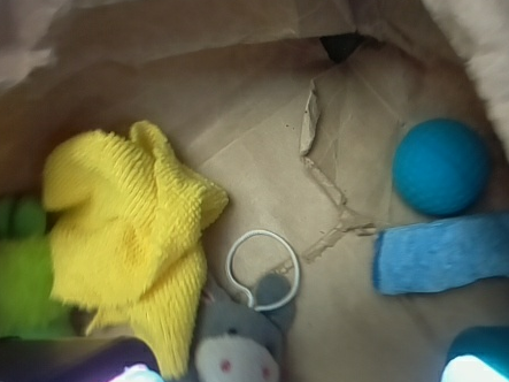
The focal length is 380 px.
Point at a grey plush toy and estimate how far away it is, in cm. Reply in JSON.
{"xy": [236, 365], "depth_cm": 13.1}
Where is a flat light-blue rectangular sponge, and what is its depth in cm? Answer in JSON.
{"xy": [452, 252], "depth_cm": 15.0}
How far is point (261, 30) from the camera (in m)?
0.134
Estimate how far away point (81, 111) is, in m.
0.149
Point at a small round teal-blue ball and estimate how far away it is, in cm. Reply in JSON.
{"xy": [439, 166], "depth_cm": 15.3}
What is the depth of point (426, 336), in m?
0.169
